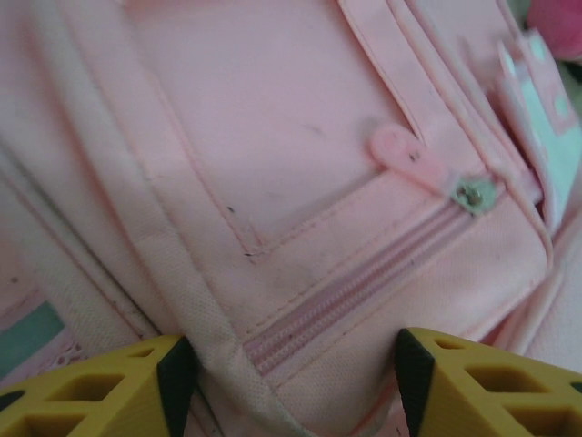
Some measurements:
> What's the depth of the point at column 248, row 111 in this frame? Measure in m.
0.103
> I need the actual distance from the point at column 234, row 266 to the point at column 141, row 240, not the on-screen one. Measure in m.
0.023
> Could you estimate how far the point at column 205, row 416 is from the camera? Measure in m.
0.088
